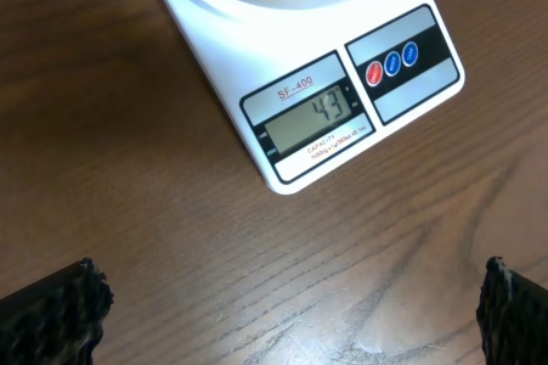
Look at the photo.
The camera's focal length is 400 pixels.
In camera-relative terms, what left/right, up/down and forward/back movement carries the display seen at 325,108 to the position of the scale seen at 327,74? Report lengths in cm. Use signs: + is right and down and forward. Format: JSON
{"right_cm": 0.1, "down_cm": -2.0, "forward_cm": 0.1}
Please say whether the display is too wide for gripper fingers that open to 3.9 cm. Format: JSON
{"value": false}
